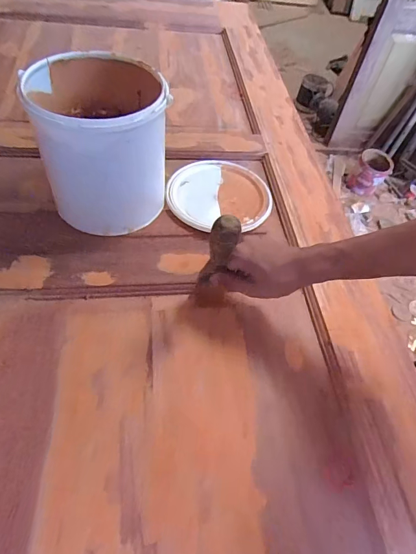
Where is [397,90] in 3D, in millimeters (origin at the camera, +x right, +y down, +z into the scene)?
(1074, -1055, 2104)

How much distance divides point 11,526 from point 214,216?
1.537ft

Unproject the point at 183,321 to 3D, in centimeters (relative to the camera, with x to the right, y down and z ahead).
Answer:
(-3.3, 5.9, 49.7)

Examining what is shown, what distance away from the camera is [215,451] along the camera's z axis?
41.4cm

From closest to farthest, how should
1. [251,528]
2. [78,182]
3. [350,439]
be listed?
[251,528] < [350,439] < [78,182]

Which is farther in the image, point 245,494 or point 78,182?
point 78,182

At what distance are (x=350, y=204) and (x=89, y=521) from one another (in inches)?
79.61

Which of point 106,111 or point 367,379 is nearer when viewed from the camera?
point 367,379

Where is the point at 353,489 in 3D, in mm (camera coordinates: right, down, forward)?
(156, 229, 399)

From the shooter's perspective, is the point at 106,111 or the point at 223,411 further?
the point at 106,111

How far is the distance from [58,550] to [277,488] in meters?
0.223

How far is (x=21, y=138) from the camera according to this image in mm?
681

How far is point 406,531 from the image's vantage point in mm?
376

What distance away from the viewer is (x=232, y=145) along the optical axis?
0.726 meters

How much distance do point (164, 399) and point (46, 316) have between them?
0.190 metres

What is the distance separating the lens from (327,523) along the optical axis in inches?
15.08

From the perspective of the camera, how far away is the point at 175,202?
1.972ft

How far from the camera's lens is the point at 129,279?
51.7 cm

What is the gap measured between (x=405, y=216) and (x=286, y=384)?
1.922 metres

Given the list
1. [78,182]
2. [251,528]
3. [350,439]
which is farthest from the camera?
[78,182]

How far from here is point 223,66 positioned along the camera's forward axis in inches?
36.58

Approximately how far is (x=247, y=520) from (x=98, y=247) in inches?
15.68

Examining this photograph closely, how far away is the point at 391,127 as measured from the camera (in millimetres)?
2215
